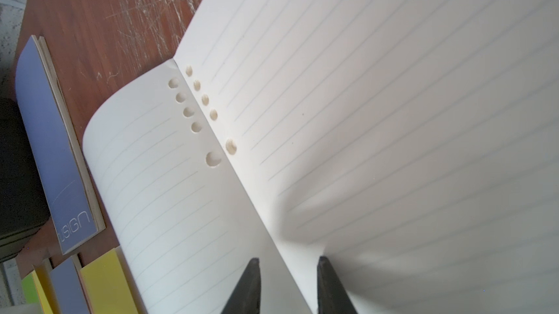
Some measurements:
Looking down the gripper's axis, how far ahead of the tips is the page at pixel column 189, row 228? 2 centimeters
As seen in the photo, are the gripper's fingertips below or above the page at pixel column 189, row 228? below
